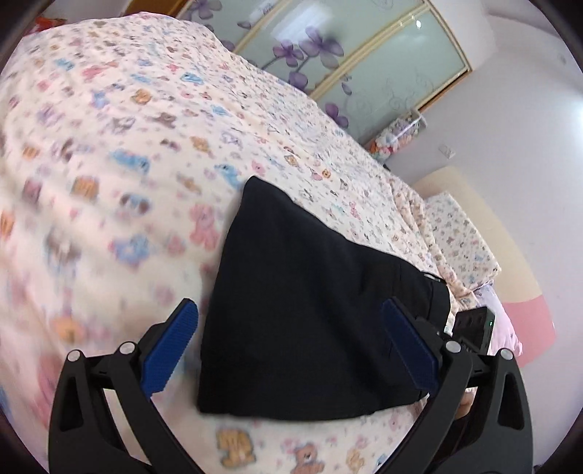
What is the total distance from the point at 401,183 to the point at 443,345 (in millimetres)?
1408

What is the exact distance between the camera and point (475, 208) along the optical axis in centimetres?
109.9

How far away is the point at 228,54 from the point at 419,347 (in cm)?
100.0

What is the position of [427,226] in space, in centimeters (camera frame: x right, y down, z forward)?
(74.0, -7.0, 106.5)

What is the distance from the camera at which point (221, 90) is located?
417mm

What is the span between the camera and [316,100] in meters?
1.822

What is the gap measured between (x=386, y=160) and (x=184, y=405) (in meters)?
2.345

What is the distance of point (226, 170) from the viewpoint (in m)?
0.280

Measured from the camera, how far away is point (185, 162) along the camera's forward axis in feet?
0.757

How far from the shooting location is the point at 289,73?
1616mm

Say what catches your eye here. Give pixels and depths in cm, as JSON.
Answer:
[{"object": "black pants", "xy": [309, 306], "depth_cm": 20.9}, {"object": "pillow", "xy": [462, 236], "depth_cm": 99.3}]

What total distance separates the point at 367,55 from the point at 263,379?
234.2 centimetres

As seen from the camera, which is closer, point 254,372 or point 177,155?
point 254,372

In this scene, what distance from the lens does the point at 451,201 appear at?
114.7 centimetres

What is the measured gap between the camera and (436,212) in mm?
1160

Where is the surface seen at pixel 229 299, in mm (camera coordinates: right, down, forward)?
(-49, 47, 167)

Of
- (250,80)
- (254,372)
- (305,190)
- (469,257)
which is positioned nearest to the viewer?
(254,372)

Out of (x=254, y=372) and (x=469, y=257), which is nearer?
(x=254, y=372)
